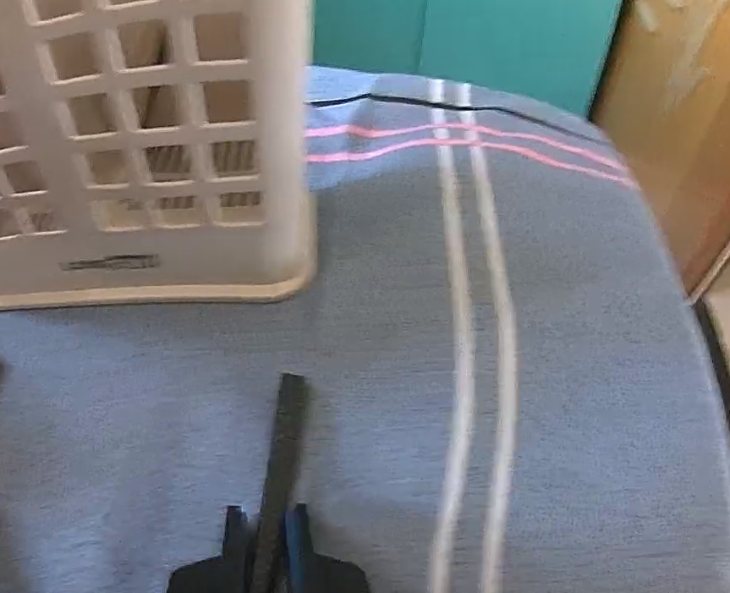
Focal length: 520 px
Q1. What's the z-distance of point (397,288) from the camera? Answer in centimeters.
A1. Roughly 17.4 centimeters

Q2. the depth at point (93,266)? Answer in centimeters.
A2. Roughly 15.7 centimeters

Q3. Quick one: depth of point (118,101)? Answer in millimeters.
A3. Roughly 113 millimeters

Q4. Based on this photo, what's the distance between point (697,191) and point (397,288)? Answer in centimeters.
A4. Roughly 78.6 centimeters

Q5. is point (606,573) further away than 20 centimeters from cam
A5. No

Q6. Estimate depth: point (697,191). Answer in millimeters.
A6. Roughly 717 millimeters

